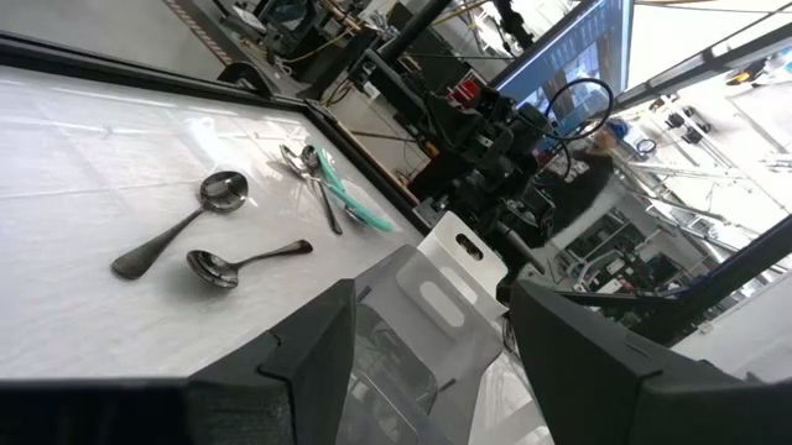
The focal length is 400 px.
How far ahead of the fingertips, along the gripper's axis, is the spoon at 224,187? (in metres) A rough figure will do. 0.26 metres
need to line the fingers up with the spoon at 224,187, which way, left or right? Left
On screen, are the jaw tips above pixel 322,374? Yes
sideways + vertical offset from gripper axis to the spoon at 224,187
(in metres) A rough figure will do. Left by 0.17 metres and down by 0.04 metres
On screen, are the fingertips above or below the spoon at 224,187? Below
